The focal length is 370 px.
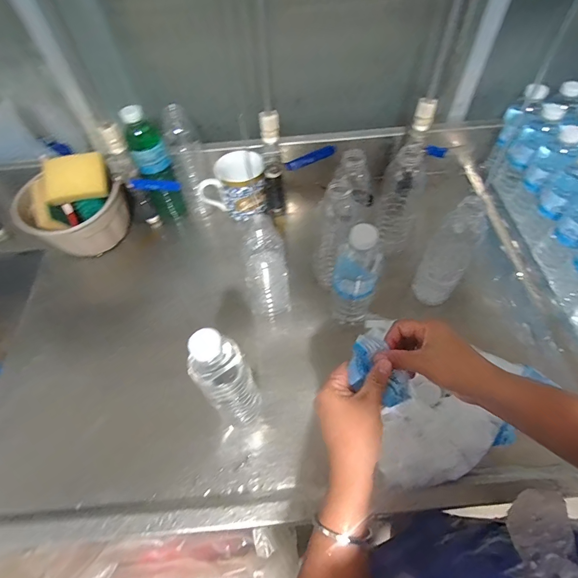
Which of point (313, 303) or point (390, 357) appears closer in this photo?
point (390, 357)

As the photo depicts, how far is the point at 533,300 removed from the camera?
59.8 cm

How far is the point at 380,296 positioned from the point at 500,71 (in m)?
0.46

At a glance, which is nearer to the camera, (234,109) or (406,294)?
(406,294)

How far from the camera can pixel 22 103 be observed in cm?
73.1

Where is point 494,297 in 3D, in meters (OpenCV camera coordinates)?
(0.329, 0.014, 0.589)

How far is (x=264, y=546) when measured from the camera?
1.825 feet

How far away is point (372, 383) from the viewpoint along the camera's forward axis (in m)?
0.37

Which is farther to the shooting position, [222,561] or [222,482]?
[222,561]

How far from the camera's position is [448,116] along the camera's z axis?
0.73 meters

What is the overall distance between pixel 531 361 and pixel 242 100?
2.433ft

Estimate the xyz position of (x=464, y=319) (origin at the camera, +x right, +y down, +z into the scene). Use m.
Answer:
(0.283, 0.050, 0.594)

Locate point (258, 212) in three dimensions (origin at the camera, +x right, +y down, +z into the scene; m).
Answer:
(-0.060, -0.150, 0.714)

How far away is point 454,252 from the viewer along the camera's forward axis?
503 mm

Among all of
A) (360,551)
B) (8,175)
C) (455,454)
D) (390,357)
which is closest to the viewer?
(360,551)

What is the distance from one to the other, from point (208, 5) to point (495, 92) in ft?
1.83

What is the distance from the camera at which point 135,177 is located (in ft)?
2.03

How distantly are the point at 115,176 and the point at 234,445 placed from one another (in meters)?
0.47

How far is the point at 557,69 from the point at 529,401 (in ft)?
2.28

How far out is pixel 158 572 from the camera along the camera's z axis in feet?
2.00

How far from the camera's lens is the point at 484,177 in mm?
751

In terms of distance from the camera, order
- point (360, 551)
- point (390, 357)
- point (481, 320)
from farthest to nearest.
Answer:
point (481, 320) → point (390, 357) → point (360, 551)

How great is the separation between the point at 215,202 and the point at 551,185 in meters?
0.59
